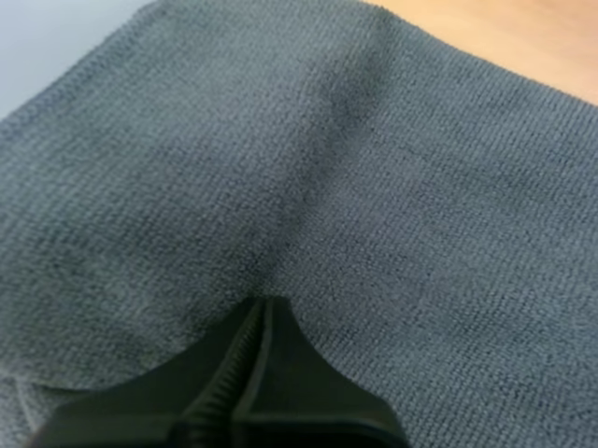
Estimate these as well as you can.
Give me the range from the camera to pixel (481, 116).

15.1 centimeters

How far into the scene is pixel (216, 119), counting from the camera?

12.8 centimeters

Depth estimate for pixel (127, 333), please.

11.4 centimeters

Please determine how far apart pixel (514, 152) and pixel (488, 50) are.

5.2 centimeters

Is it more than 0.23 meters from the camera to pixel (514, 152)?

No

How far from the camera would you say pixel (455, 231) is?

13.6 centimeters

